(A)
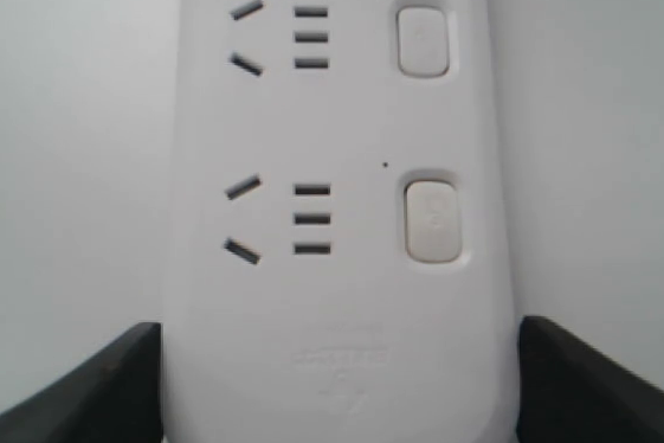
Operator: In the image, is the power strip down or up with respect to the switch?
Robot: down
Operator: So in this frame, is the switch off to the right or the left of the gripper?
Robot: right
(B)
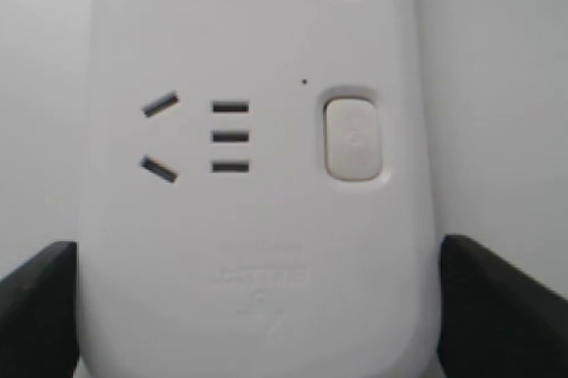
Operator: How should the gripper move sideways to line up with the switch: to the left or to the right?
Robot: right
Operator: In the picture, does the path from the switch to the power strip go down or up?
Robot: down
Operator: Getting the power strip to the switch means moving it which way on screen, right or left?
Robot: right
